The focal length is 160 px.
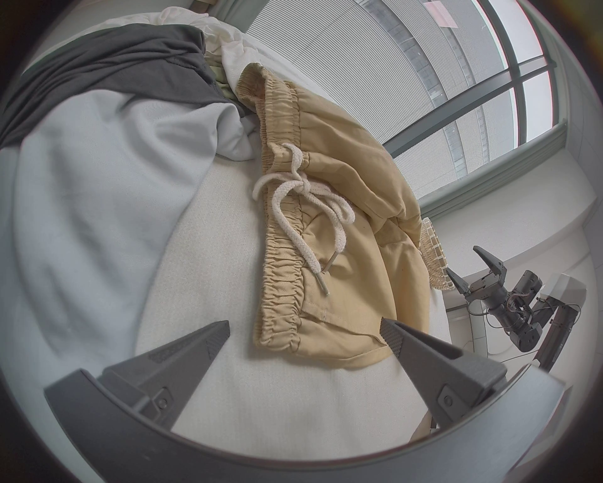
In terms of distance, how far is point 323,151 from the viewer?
0.128 m

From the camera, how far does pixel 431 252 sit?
1.314 ft

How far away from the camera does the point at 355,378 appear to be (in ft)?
0.416

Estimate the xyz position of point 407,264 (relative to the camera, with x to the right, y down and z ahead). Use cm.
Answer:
(15.6, 3.3, 21.2)

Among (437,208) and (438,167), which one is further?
(437,208)

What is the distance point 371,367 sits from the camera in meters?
0.148

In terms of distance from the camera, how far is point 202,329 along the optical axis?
6.8 centimetres

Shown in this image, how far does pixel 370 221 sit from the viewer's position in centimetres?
16.5

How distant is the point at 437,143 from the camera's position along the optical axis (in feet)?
3.244

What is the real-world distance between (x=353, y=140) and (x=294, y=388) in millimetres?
202

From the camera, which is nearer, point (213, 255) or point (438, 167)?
point (213, 255)

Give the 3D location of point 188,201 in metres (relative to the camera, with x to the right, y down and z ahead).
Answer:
(-0.071, -0.026, 0.088)

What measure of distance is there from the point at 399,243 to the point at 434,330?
38.0cm

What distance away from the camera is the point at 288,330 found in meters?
0.096

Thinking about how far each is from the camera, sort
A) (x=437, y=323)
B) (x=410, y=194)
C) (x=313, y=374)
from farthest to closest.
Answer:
1. (x=437, y=323)
2. (x=410, y=194)
3. (x=313, y=374)

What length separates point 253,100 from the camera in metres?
0.120

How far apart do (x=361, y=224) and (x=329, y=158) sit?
0.069 m

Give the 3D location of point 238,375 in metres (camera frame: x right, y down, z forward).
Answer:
(-0.036, 0.076, 0.073)

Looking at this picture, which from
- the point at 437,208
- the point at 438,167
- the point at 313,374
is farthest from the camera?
the point at 437,208

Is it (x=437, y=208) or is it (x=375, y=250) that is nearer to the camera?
(x=375, y=250)

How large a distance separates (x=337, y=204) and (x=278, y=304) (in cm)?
9.5

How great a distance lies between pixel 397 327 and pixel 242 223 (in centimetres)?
12.0
